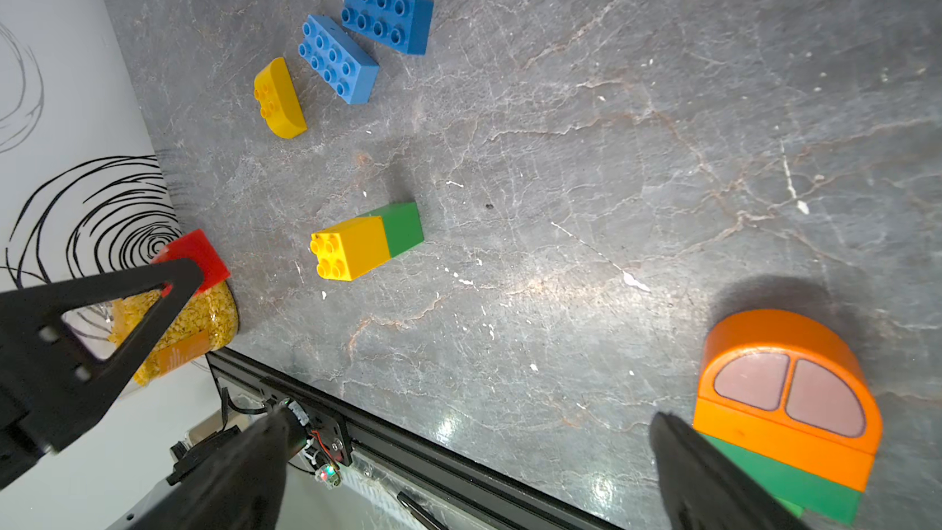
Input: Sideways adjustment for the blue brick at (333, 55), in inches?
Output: Best guess: 4in left.
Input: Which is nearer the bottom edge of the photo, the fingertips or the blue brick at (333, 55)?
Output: The fingertips are closer to the bottom edge than the blue brick at (333, 55).
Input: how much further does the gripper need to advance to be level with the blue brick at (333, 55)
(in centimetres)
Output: About 24cm.
